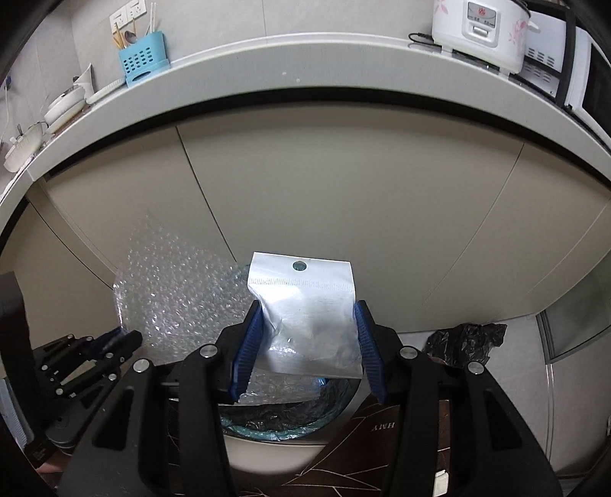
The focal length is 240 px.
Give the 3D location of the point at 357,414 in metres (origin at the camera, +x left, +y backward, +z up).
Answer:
(-0.067, -0.275, -0.240)

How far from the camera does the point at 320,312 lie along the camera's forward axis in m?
0.116

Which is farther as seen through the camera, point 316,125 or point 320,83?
point 316,125

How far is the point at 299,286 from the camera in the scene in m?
0.126

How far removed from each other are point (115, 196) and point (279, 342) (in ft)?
1.162

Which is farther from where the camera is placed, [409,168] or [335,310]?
[409,168]

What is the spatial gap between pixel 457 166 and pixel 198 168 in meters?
0.290

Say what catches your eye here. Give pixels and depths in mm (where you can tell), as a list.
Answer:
- teal-lined bin (286, 424): 251 mm
- white zip bag (305, 306): 119 mm
- rice cooker (481, 30)
- crumpled black bag (465, 338): 602 mm

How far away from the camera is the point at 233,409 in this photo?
0.918 ft

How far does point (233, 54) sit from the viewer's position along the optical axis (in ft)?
0.411

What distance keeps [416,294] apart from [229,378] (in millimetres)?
471

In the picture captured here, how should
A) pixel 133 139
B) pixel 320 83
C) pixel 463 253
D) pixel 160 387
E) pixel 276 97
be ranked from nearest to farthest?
pixel 160 387, pixel 320 83, pixel 276 97, pixel 133 139, pixel 463 253

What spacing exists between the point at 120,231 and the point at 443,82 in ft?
1.701

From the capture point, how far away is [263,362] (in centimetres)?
10.4

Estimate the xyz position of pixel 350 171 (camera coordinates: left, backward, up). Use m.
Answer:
(-0.041, -0.234, 0.081)

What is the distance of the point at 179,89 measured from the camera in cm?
14.3

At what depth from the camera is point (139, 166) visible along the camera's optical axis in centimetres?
22.6

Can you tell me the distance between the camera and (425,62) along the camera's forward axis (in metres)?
0.120
